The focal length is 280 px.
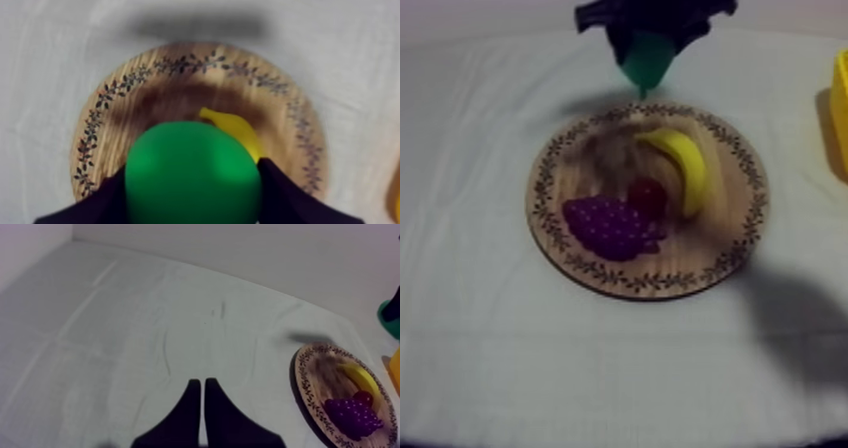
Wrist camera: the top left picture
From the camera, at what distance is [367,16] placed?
29.1 centimetres

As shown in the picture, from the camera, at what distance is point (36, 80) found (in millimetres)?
312

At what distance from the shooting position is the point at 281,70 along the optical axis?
299mm

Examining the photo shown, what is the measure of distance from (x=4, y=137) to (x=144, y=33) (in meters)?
0.251

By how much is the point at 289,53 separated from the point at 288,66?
0.016 m

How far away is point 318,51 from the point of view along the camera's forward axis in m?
0.297

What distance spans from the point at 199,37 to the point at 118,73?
100mm

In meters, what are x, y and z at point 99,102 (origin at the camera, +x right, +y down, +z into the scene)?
(-0.117, -0.011, 0.303)

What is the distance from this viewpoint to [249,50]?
0.983ft

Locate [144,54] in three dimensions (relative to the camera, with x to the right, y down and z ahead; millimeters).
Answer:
(-62, -64, 296)

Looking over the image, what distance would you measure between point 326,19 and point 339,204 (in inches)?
9.24

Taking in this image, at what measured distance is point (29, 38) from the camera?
1.010 feet

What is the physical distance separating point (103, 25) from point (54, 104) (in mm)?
118

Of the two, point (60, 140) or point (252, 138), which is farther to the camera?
point (60, 140)

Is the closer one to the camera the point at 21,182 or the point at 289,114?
the point at 289,114

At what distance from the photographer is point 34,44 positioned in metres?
0.308

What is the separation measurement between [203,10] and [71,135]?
220 mm

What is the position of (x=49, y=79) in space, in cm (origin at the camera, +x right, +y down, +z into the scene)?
(-19.3, -4.1, 31.1)

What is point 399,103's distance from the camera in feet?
0.975

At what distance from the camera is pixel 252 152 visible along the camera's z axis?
0.268 metres

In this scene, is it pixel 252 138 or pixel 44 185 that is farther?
pixel 44 185
